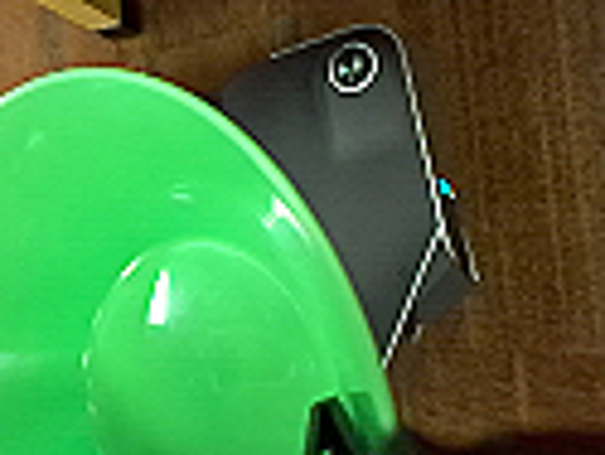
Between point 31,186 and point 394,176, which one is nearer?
point 31,186

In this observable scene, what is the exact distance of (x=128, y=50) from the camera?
3.102 feet

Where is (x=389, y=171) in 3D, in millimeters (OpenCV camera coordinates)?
(89, -58, 457)

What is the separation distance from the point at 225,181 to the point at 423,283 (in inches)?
13.03

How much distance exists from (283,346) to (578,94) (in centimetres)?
67.7

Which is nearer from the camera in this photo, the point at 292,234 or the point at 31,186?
the point at 292,234

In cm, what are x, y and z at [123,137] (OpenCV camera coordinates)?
(-6.7, -3.4, 16.1)

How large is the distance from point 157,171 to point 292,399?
100mm

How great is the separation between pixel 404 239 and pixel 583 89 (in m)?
0.422

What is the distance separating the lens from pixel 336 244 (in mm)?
472

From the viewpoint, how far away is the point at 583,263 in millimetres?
659

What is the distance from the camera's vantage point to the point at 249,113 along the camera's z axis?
0.530 metres

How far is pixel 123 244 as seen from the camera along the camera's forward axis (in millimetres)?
184

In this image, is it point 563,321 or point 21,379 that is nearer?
point 21,379

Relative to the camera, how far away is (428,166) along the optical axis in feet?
1.456

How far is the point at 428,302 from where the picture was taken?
18.58 inches

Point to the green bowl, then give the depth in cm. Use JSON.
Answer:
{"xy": [104, 278], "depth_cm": 18.7}

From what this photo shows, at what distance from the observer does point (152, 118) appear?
151 millimetres
